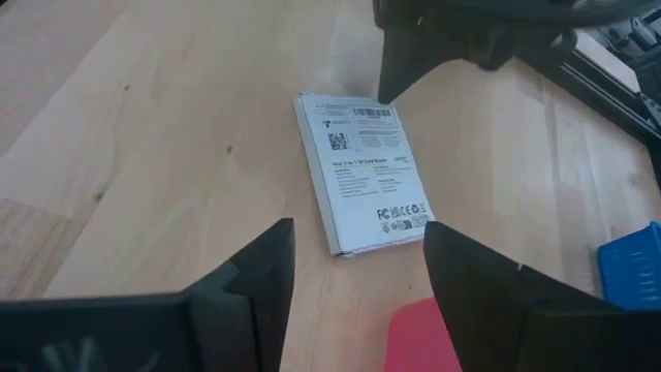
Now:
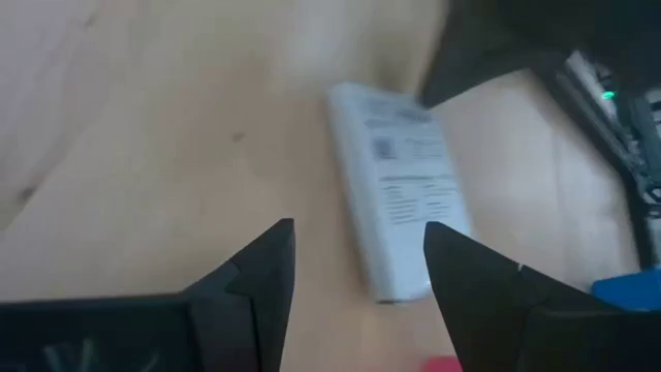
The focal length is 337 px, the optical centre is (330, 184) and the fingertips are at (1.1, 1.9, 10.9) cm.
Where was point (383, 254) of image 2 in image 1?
[336, 220]
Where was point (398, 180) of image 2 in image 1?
[349, 164]
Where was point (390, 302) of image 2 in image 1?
[341, 254]
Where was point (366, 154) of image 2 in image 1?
[320, 147]
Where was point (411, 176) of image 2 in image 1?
[363, 160]
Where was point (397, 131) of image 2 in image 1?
[352, 127]
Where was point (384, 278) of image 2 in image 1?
[336, 237]
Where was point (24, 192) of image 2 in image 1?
[97, 196]
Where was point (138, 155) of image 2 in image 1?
[162, 167]
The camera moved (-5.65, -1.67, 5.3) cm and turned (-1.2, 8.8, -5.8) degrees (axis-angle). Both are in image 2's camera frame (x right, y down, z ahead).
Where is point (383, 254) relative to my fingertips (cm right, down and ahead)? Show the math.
Same point in image 1: (336, 220)
Lens distortion: small
Corrected for the turn = (336, 220) rotated by (1.2, -8.8, 5.8) degrees = (281, 211)
Parallax in x = 281 - 383 = -102 px
Pixels from centre = 281 - 330 = -49 px
Depth = (focal length * move right - pixels from centre * move ahead) / parallax = (337 * (-5.65) - (-49) * 5.3) / (-102) = (-1904.05 - (-259.7)) / (-102) = -1644.35 / (-102) = 16.1 cm
Right of the camera = (x - centre x) * depth / focal length = (383 - 330) * 16.1 / 337 = 2.5 cm
Down from the camera = (y - centre y) * depth / focal length = (254 - 184) * 16.1 / 337 = 3.3 cm
From the fingertips = (right, down, depth) - fingertips = (2.5, 3.3, 16.1) - (1.1, 1.9, 10.9) = (1.4, 1.4, 5.2) cm
Would closing now pinch that exact spot? no
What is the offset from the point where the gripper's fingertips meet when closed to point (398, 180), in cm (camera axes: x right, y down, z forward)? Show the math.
Same point in image 1: (349, 164)
Lens distortion: small
Corrected for the turn = (349, 164) rotated by (1.2, -8.8, 5.8) degrees = (299, 156)
Parallax in x = 299 - 398 = -99 px
Pixels from centre = 299 - 330 = -31 px
Depth = (focal length * move right - pixels from centre * move ahead) / parallax = (337 * (-5.65) - (-31) * 5.3) / (-99) = (-1904.05 - (-164.3)) / (-99) = -1739.75 / (-99) = 17.6 cm
Right of the camera = (x - centre x) * depth / focal length = (398 - 330) * 17.6 / 337 = 3.6 cm
Down from the camera = (y - centre y) * depth / focal length = (180 - 184) * 17.6 / 337 = -0.2 cm
From the fingertips = (right, down, depth) - fingertips = (3.6, -0.2, 17.6) - (1.1, 1.9, 10.9) = (2.5, -2.1, 6.7) cm
Would closing now pinch that exact spot? no
